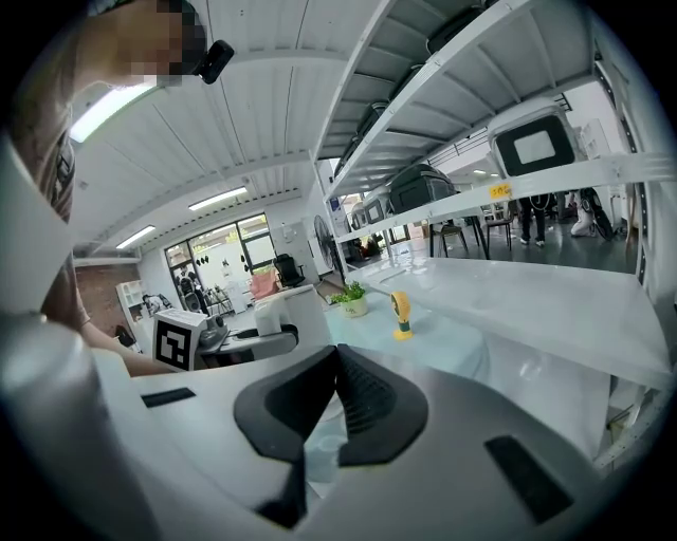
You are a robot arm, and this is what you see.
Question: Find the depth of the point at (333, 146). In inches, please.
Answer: 50 in

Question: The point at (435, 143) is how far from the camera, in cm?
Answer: 77 cm

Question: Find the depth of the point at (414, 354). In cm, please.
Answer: 38 cm

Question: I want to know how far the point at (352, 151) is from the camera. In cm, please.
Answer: 96 cm

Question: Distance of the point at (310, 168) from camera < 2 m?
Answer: no

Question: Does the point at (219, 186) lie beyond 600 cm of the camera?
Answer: no

